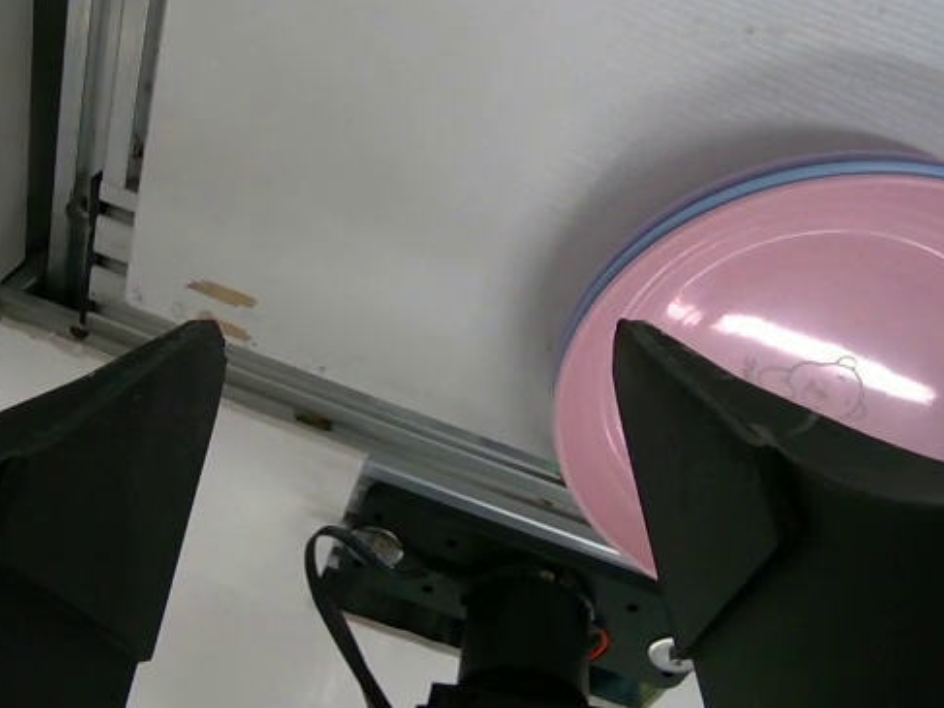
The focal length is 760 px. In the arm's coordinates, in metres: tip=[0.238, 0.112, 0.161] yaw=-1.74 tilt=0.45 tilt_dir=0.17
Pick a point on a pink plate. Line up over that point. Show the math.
Pink plate: at (886, 301)
Where the gripper would land: (489, 119)
Offset right in the picture ≈ 0.150 m
Offset up in the picture ≈ -0.061 m
Picture right, in the arm's axes = (cos(yaw), sin(yaw)) = (cos(-1.74), sin(-1.74)) = (-0.168, -0.986)
Picture up, in the arm's axes = (-sin(yaw), cos(yaw)) = (0.986, -0.168)
Move = offset right × picture right + offset up × picture up = 0.150 × (-0.168, -0.986) + (-0.061) × (0.986, -0.168) = (-0.085, -0.138) m
Target = tip + move = (0.238, 0.112) + (-0.085, -0.138) = (0.153, -0.026) m
Distance to move = √((-0.085)² + (-0.138)²) = 0.162 m
Already lined up (within 0.02 m)? 0.162 ≥ 0.02, so no
